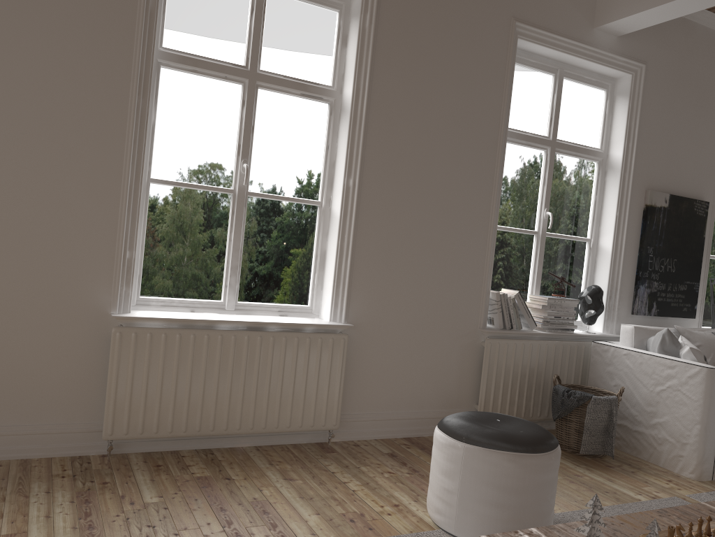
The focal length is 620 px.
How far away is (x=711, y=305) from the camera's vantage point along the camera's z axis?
507 centimetres

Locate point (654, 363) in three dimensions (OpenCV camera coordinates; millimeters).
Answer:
(1782, 572, 3715)

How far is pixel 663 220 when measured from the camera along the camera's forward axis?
14.9 feet

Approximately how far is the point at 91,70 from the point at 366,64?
142cm

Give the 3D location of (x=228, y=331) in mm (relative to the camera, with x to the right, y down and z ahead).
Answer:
(-645, 316, 3098)

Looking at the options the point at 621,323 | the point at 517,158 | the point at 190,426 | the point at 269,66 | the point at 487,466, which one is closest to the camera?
the point at 487,466

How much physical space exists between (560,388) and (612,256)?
1230mm

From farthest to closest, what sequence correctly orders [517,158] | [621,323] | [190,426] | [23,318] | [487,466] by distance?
[621,323] > [517,158] > [190,426] > [23,318] > [487,466]

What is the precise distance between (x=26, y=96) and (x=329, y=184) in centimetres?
157

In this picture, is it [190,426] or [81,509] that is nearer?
[81,509]

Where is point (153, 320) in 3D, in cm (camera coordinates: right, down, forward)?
(-97, 25, 294)

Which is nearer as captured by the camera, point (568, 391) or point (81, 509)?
point (81, 509)

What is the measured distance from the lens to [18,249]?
2.72 m

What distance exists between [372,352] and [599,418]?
1.38m

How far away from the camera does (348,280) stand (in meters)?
3.45

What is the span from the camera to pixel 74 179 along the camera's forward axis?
2.80 metres

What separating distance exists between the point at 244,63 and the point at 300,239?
99 centimetres

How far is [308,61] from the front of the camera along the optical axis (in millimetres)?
3485

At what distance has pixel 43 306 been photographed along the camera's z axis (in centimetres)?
278

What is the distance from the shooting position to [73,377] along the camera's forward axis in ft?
9.39

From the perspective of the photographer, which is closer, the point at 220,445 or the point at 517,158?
the point at 220,445

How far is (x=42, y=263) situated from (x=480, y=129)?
8.33 feet

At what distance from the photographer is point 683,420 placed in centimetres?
353
